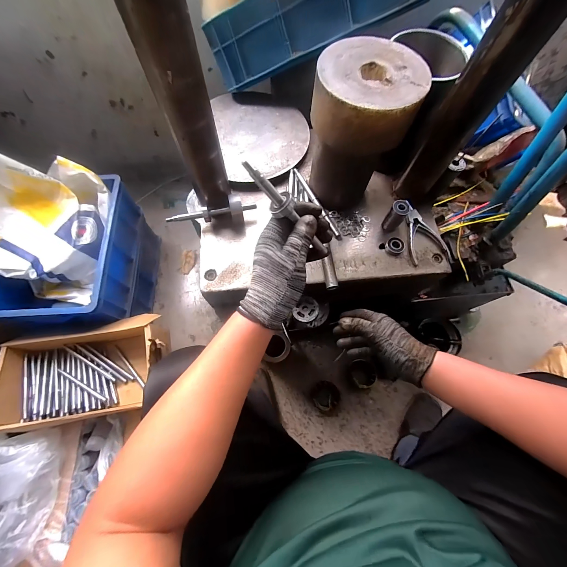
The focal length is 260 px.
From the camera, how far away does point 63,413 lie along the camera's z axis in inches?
25.16

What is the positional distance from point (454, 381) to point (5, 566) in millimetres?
909

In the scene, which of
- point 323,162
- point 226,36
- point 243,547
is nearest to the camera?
point 243,547

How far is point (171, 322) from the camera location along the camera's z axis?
0.863 meters

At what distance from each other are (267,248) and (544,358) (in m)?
0.975

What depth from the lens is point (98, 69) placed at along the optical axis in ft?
2.575

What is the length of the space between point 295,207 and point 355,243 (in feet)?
0.710

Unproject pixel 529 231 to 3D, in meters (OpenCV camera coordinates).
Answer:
(1.011, -0.214, 1.071)

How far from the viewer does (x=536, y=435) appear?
0.298 m

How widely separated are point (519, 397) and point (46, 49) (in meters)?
1.286

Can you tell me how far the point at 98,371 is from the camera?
68.4cm

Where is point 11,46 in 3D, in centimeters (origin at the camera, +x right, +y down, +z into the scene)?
(-73.7, -64.2, 70.6)

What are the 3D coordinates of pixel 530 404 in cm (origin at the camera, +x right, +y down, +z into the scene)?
(28.5, 14.0, 30.1)

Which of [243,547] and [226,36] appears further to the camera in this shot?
[226,36]

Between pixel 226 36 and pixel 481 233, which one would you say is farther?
pixel 481 233

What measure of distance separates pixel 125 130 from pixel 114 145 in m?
0.078

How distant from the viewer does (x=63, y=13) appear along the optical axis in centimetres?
66.9

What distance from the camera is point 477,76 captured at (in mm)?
331

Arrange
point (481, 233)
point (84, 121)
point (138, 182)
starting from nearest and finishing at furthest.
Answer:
point (481, 233) < point (84, 121) < point (138, 182)

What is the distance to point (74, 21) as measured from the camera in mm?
685

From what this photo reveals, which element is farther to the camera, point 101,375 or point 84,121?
point 84,121

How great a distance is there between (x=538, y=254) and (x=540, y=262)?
3.5 centimetres

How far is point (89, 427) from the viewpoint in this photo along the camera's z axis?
0.665 m
